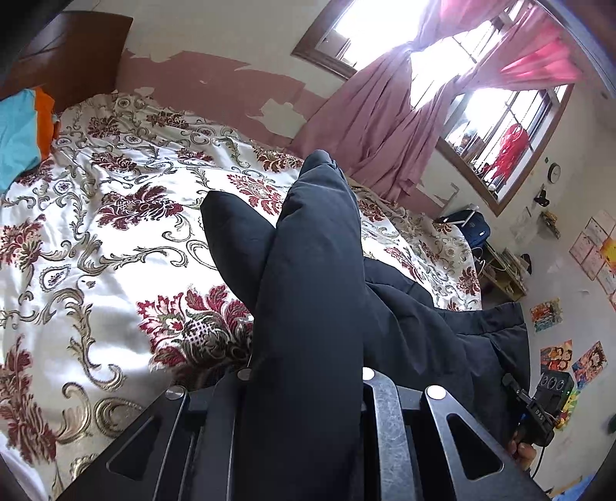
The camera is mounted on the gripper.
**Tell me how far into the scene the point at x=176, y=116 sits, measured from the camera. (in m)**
0.665 m

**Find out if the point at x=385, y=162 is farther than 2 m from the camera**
No

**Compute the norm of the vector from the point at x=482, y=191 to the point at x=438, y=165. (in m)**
0.479 m

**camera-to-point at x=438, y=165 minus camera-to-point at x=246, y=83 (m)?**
0.312 m

